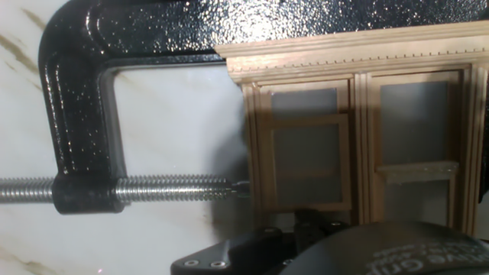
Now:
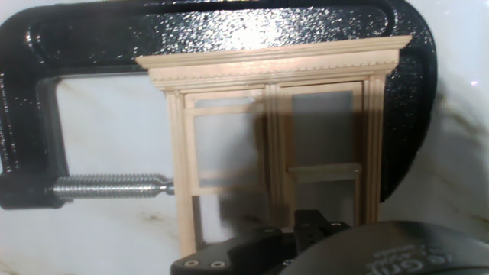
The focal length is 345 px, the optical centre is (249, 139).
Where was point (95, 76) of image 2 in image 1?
[157, 67]
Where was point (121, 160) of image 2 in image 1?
[184, 159]
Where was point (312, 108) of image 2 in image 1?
[402, 100]
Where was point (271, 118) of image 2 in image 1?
[360, 111]
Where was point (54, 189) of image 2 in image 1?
[116, 191]
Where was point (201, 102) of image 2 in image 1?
[279, 95]
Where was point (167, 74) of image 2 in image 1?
[246, 64]
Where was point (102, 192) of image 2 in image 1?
[166, 195]
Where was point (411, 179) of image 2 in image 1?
out of view
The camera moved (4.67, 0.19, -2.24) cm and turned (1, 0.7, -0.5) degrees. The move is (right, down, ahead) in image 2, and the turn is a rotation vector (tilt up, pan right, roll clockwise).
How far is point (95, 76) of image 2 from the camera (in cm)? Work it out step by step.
In image 1: (157, 67)
Lens distortion: small
Corrected for the turn = (157, 67) rotated by (-1, -0.7, 0.5) degrees = (153, 72)
Parallax in x = 153 - 95 = 58 px
Pixels from centre = 153 - 249 = -96 px
Depth = (focal length × move right - pixels from centre × move ahead) / parallax = (345 × 4.67 - (-96) × (-2.24)) / 58 = (1611.15 - 215.04) / 58 = 1396.11 / 58 = 24.1 cm
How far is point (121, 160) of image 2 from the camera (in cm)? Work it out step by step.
In image 1: (184, 159)
Lens distortion: small
Corrected for the turn = (184, 159) rotated by (-1, -0.7, 0.5) degrees = (179, 165)
Parallax in x = 179 - 121 = 58 px
Pixels from centre = 179 - 249 = -70 px
Depth = (focal length × move right - pixels from centre × move ahead) / parallax = (345 × 4.67 - (-70) × (-2.24)) / 58 = (1611.15 - 156.8) / 58 = 1454.35 / 58 = 25.1 cm
